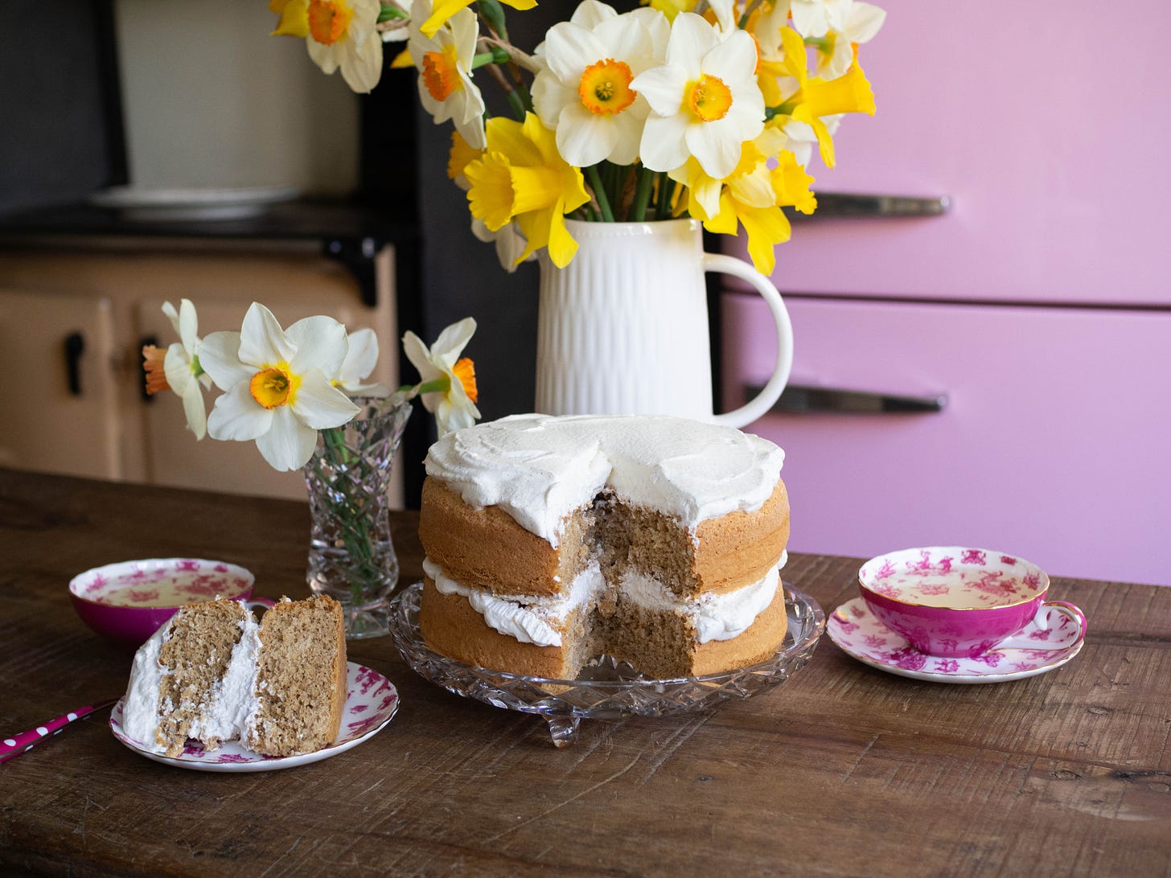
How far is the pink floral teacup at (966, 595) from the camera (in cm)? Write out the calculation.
Endpoints: (859, 585), (1049, 585)
True span ≈ 15.3 cm
Span in pixels = 1049 − 859 = 190 px
Focal length ≈ 1200 px
Distance = focal length × true span / span in pixels = 1200 × 15.3 / 190 = 96.6 cm
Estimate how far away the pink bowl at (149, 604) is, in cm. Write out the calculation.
Endpoints: (80, 617), (250, 571)
True span ≈ 15.5 cm
Span in pixels = √((250 − 80)² + (617 − 571)²) = 176 px
Distance = focal length × true span / span in pixels = 1200 × 15.5 / 176 = 105.7 cm
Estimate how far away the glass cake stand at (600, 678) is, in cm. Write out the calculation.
Endpoints: (389, 629), (824, 631)
True span ≈ 29.7 cm
Span in pixels = √((824 − 389)² + (631 − 629)²) = 435 px
Distance = focal length × true span / span in pixels = 1200 × 29.7 / 435 = 81.9 cm
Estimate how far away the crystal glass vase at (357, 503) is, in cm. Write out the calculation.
Endpoints: (364, 397), (347, 638)
True span ≈ 20.7 cm
Span in pixels = √((364 − 347)² + (638 − 397)²) = 242 px
Distance = focal length × true span / span in pixels = 1200 × 20.7 / 242 = 102.6 cm
